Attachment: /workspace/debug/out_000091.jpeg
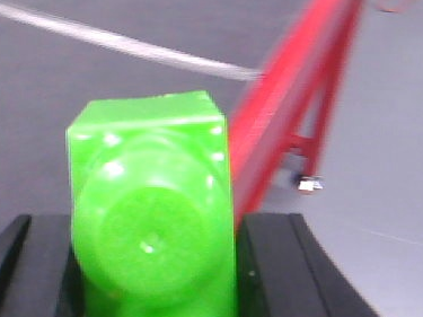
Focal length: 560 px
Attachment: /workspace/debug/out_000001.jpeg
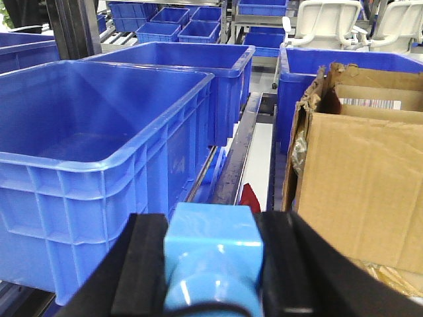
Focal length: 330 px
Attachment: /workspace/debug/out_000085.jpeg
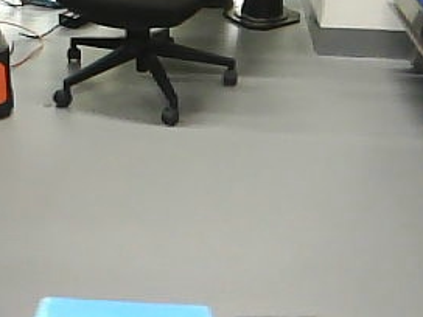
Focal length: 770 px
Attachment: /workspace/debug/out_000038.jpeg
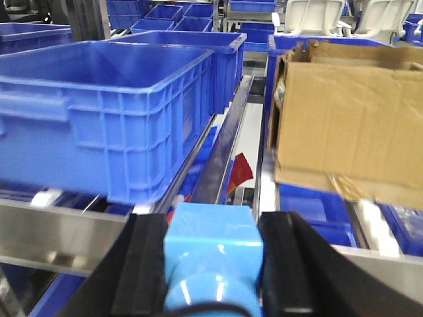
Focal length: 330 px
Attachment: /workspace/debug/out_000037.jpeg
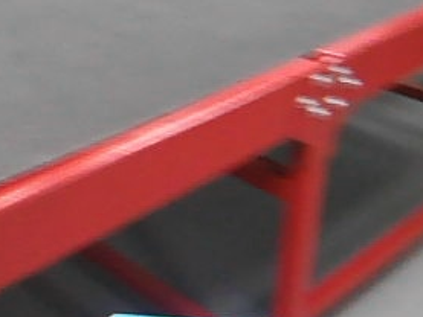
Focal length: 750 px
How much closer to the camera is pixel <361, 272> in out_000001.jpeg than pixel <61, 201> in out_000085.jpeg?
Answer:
6.5 ft.
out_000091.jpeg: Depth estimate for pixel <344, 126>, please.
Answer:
About 6.1 ft.
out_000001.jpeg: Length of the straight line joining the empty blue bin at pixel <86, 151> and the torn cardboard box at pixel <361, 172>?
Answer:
About 1.7 ft.
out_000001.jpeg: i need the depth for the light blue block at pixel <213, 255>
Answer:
About 0.3 ft.
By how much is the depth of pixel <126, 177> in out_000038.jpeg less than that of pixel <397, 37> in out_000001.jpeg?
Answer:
5.8 ft.
